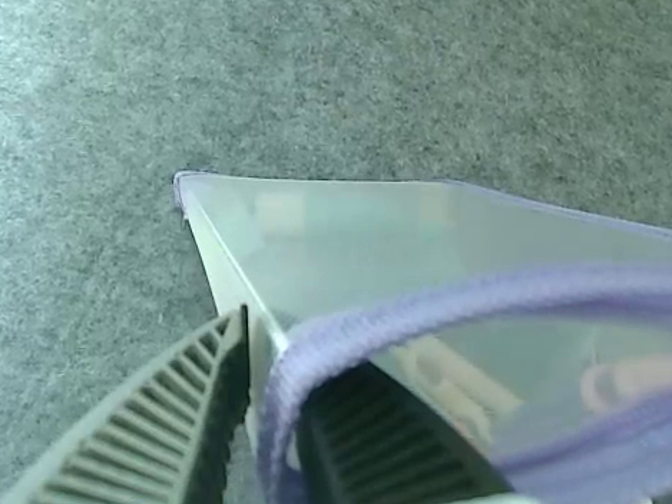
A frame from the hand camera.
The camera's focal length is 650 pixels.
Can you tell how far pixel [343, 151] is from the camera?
Somewhere near 32.4 cm.
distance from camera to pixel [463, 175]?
It's 34.3 cm away.
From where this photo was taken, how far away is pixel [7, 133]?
Around 27.4 cm.
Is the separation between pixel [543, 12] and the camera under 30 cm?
no
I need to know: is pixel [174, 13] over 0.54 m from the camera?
no
